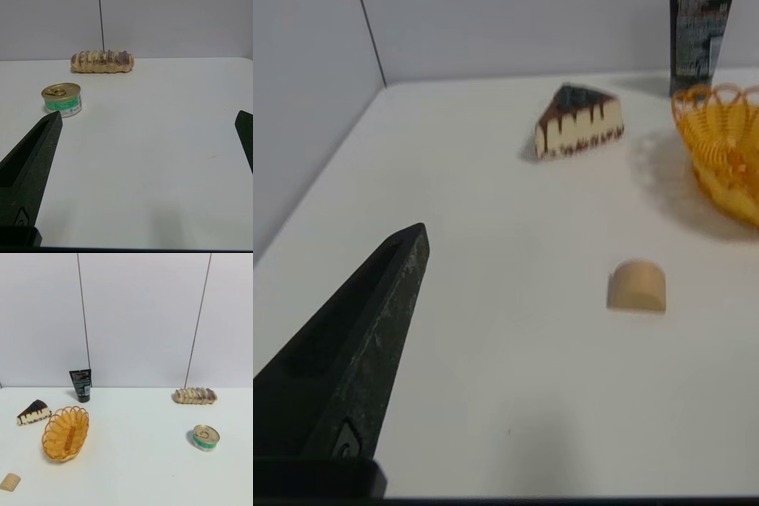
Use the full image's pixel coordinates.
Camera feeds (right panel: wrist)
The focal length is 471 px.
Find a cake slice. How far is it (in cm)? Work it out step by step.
Location: (578, 121)
Endpoints: (570, 84), (581, 151)
Apparent span = sqrt((581 - 570)^2 + (151 - 84)^2) = 68 px
Physical span: about 6.6 cm
Distance from the camera = focal length * physical span / apparent span = 471 * 6.6 / 68 = 45.7 cm
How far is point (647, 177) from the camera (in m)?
0.428
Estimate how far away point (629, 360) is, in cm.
28.2
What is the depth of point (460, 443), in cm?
24.8
